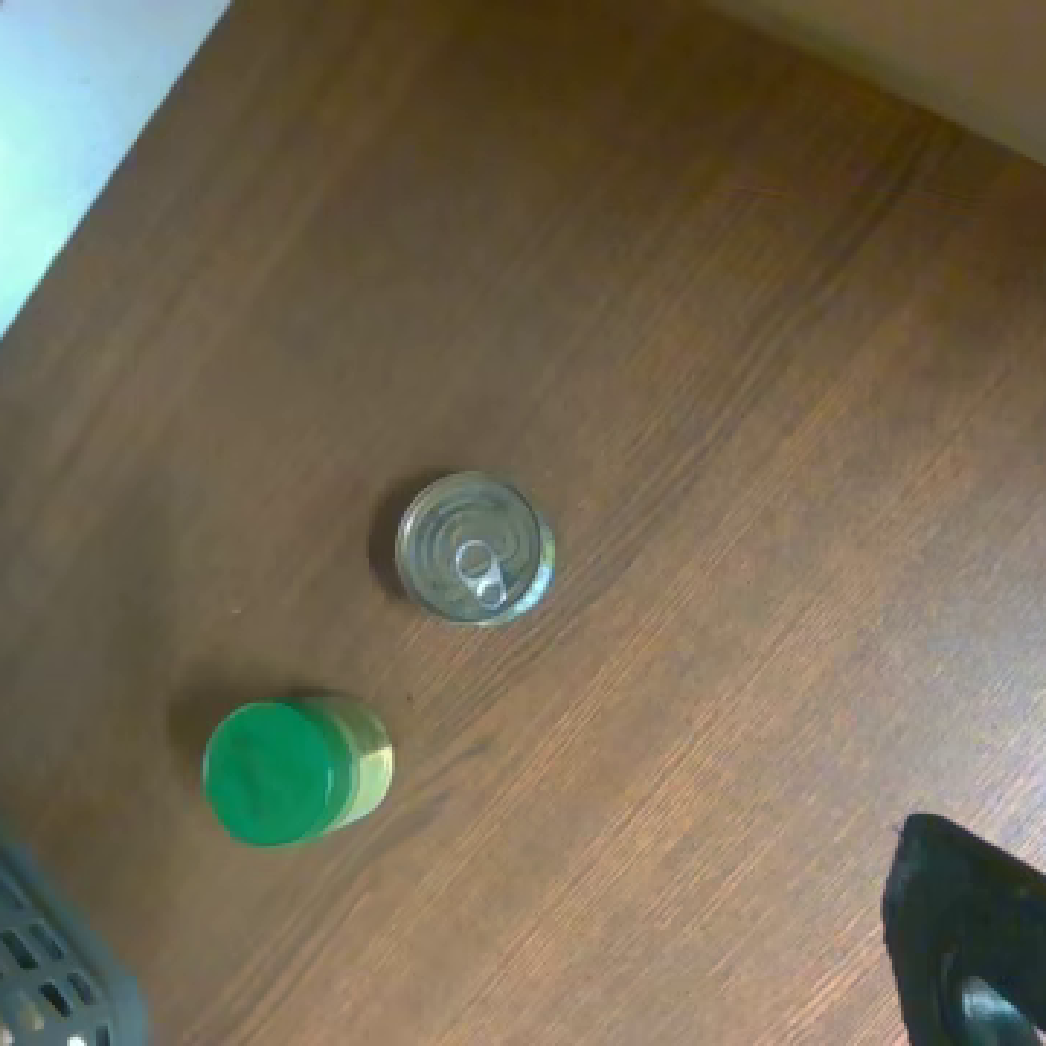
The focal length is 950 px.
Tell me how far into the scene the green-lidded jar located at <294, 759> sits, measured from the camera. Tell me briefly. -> The green-lidded jar located at <294, 759> sits about 42.3 cm away.
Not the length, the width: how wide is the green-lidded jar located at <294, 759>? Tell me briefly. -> Close to 6.0 cm.
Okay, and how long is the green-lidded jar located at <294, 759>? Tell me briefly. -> I make the green-lidded jar located at <294, 759> about 9.4 cm.
